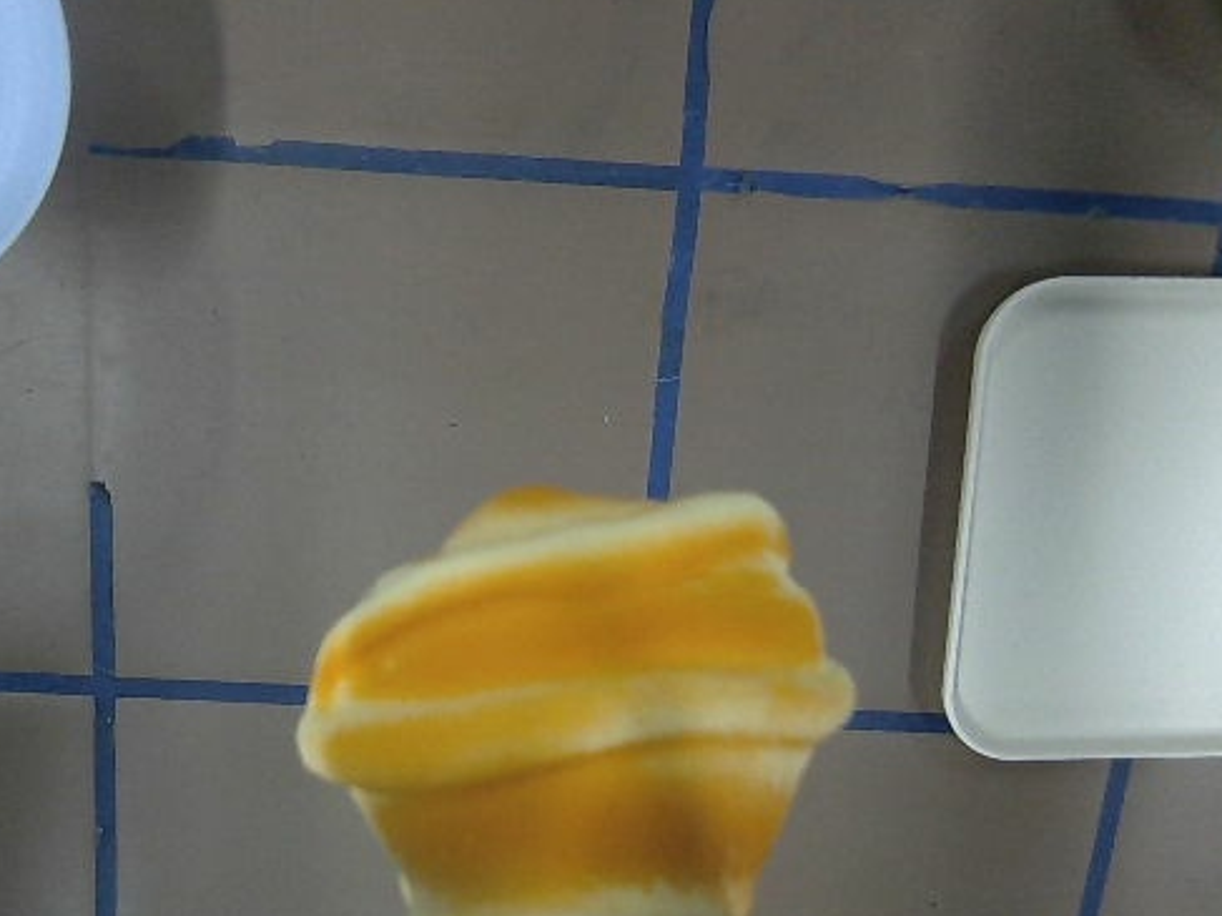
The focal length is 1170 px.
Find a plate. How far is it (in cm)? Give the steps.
Position in the image: (1120, 545)
Opposite edges: (1114, 279), (1114, 756)
Size in the image = 756 − 279 = 477 px
Physical size ≈ 22.1 cm
Distance from the camera = focal length × physical size ÷ size in the image = 1170 × 22.1 ÷ 477 = 54.2 cm
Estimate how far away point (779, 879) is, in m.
0.566
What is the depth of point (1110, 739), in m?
0.549
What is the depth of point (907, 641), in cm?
53.9
